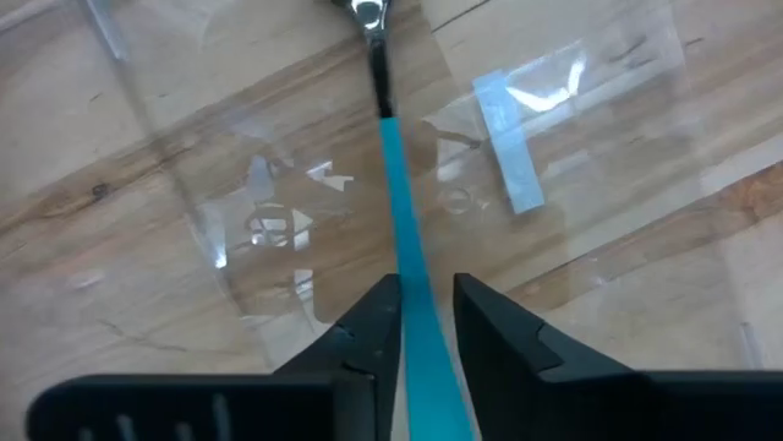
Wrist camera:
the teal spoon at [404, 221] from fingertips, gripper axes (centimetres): left: 0.7, up: 1.7, forward: 1.1
